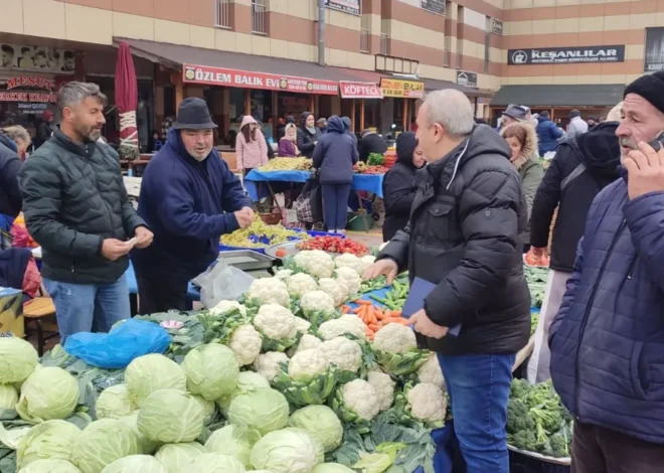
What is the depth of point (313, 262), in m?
4.156
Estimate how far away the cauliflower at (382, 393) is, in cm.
286.3
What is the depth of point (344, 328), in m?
3.169
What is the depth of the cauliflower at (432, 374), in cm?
294.5
